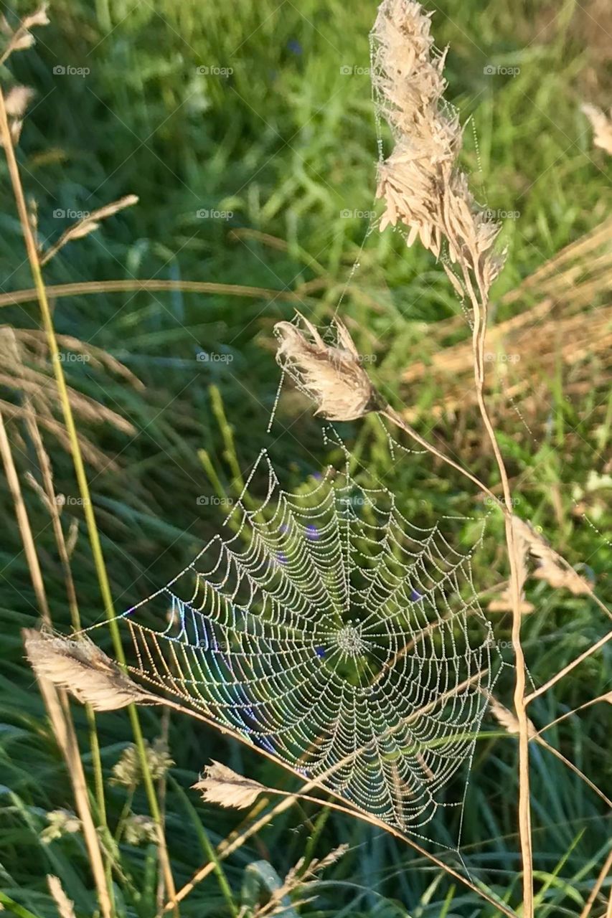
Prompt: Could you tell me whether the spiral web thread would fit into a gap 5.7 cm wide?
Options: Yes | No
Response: No

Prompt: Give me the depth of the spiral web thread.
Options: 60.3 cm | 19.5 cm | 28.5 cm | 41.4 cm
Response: 28.5 cm

